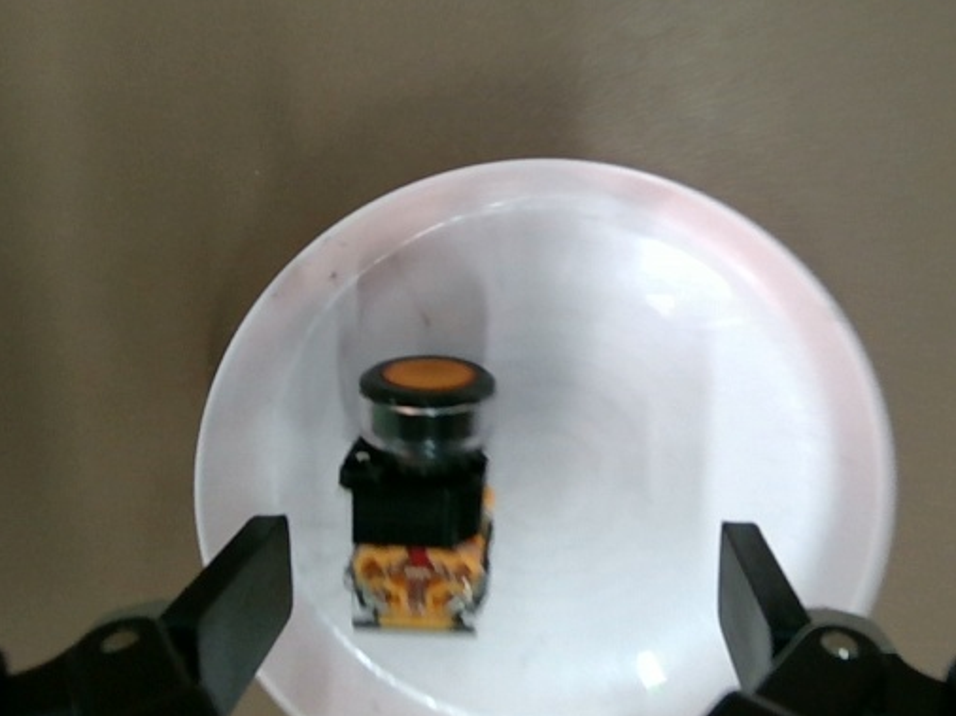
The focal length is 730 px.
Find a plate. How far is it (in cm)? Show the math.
Position in the image: (688, 388)
Endpoints: (199, 442), (890, 442)
Size in the image = 890 - 199 = 691 px
True size ≈ 18.2 cm
Distance from the camera = focal length · true size / size in the image = 730 · 18.2 / 691 = 19.2 cm
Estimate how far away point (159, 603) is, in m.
0.198
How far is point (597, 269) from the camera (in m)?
0.197
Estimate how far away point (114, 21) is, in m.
0.186
